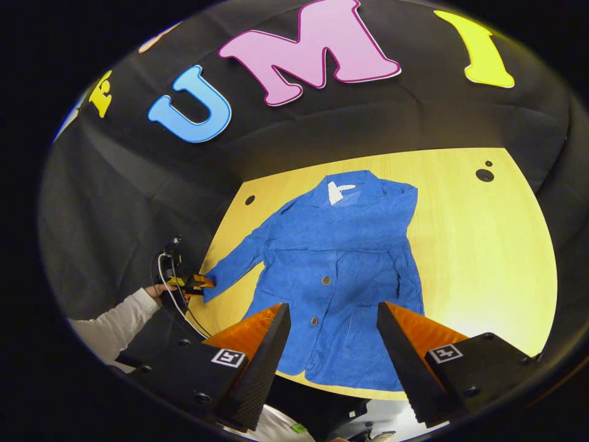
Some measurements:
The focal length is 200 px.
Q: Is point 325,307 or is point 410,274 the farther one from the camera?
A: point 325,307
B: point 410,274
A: A
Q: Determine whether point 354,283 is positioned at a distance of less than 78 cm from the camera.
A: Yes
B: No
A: A
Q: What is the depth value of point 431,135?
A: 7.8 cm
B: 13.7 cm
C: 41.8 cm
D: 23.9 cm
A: C
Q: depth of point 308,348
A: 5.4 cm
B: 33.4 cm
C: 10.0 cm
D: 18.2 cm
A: B
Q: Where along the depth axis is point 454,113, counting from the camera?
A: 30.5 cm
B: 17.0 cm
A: A
